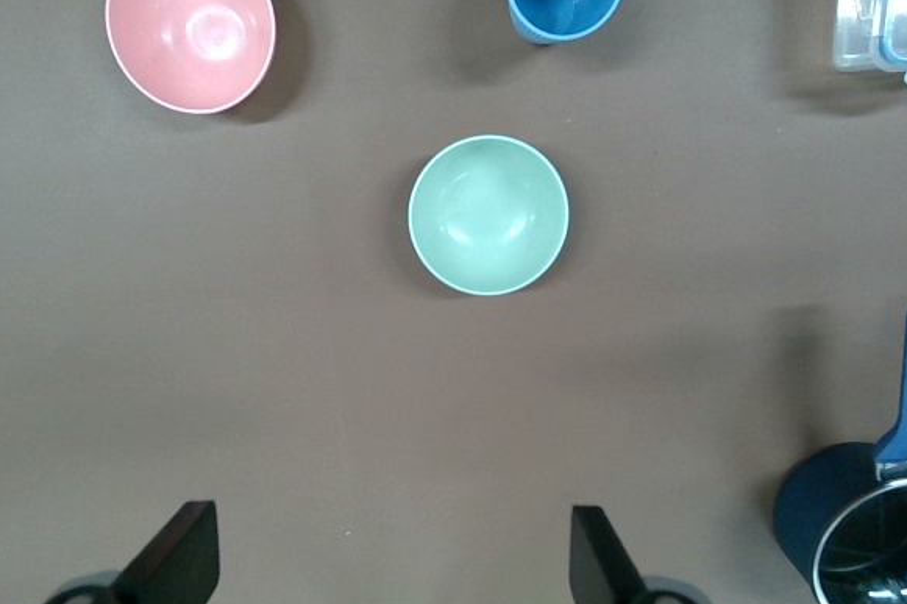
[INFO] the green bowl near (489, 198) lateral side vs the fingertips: right
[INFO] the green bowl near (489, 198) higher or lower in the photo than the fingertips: higher
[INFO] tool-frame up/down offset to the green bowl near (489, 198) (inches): 4.1 up
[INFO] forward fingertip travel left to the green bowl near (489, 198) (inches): 16.0
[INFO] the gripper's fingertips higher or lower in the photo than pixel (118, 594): higher
